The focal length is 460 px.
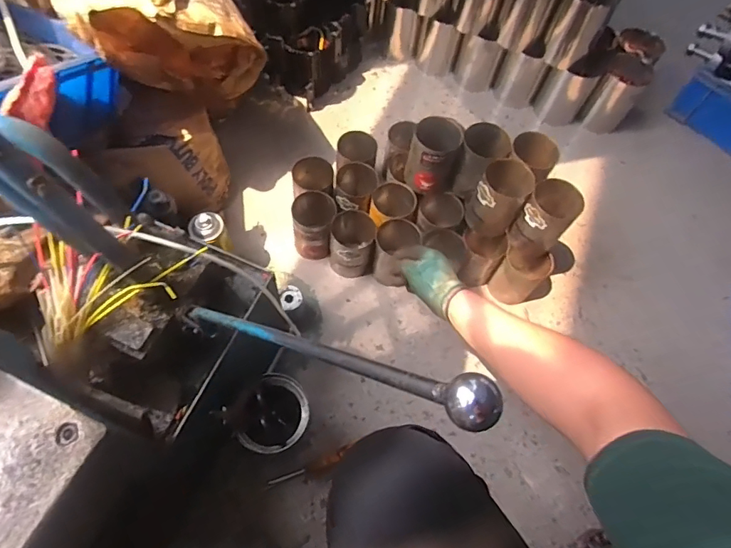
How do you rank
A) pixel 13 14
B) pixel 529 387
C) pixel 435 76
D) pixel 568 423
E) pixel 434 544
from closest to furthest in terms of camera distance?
pixel 434 544 → pixel 568 423 → pixel 529 387 → pixel 13 14 → pixel 435 76

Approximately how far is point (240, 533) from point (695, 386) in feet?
3.031

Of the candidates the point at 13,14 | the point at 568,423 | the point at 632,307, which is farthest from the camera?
the point at 632,307

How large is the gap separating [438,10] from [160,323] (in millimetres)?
1075

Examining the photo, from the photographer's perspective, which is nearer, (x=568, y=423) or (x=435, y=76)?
(x=568, y=423)

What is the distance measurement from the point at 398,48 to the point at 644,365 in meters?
1.037

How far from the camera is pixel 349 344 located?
93.1cm

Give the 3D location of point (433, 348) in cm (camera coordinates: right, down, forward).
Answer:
(13.8, 15.2, 94.2)

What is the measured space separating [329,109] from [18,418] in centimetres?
101.1

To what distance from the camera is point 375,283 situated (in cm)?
99.8

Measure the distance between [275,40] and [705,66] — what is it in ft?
3.690

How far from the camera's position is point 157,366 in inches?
22.98

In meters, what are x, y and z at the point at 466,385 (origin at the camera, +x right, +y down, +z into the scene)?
(0.051, 0.057, 0.236)

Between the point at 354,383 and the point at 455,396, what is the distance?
69.1cm

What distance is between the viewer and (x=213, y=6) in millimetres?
782

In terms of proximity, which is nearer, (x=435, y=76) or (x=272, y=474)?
(x=272, y=474)

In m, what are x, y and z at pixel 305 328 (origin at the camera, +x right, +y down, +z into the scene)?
(-0.123, 0.111, 0.928)

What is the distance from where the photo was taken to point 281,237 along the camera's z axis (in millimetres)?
1037

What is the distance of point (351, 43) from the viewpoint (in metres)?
1.248

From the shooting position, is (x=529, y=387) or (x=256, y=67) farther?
(x=256, y=67)

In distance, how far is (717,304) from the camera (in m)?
1.105

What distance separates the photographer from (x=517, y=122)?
1279 millimetres

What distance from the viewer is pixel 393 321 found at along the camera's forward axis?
97.7 centimetres
